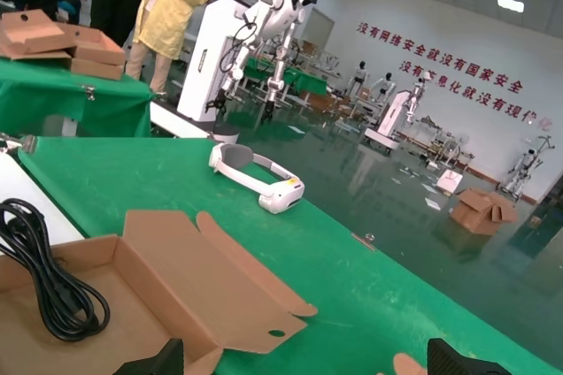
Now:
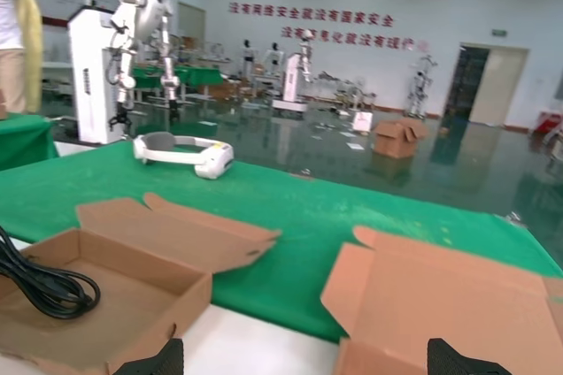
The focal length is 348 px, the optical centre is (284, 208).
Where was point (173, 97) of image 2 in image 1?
[272, 99]
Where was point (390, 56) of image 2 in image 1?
[505, 123]
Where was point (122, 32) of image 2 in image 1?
[250, 27]
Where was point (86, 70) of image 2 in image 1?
[205, 50]
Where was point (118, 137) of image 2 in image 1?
[209, 120]
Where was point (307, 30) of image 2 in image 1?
[427, 71]
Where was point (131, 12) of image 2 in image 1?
[264, 12]
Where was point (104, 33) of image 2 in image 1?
[233, 22]
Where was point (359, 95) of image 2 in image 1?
[456, 152]
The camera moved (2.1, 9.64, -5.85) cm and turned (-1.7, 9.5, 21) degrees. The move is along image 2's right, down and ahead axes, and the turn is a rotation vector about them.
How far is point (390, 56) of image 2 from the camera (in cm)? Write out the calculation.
In image 1: (505, 123)
Lens distortion: small
With the camera's turn undone = (505, 123) rotated by (1.7, -9.5, -21) degrees = (392, 60)
Shift in y = 60 − 56 = 4 px, too small to triangulate
Depth by eye ≈ 580.0 cm
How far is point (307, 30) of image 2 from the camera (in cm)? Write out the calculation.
In image 1: (427, 71)
Lens distortion: small
With the camera's turn undone = (427, 71) rotated by (1.7, -9.5, -21) degrees = (308, 34)
Shift in y = 34 − 30 = 4 px, too small to triangulate
Depth by eye ≈ 581.1 cm
